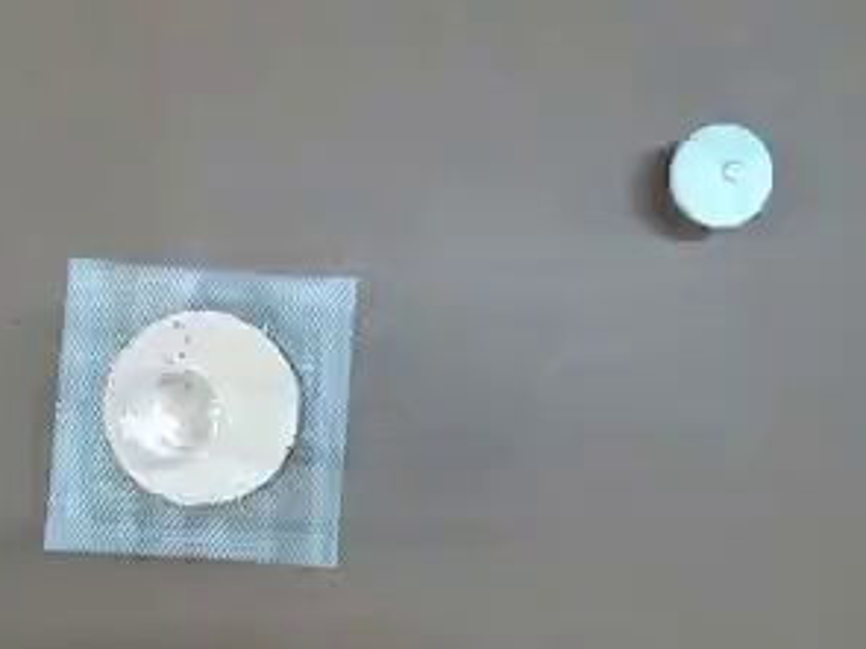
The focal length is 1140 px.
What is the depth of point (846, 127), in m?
0.59
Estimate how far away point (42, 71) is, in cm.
60.7
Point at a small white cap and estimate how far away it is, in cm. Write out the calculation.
Position in the image: (723, 165)
Opposite edges: (670, 176), (773, 176)
Size in pixels = 773 − 670 = 103 px
Actual size ≈ 5.1 cm
Depth = focal length × actual size ÷ size in pixels = 1140 × 5.1 ÷ 103 = 56.4 cm
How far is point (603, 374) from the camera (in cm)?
60.2
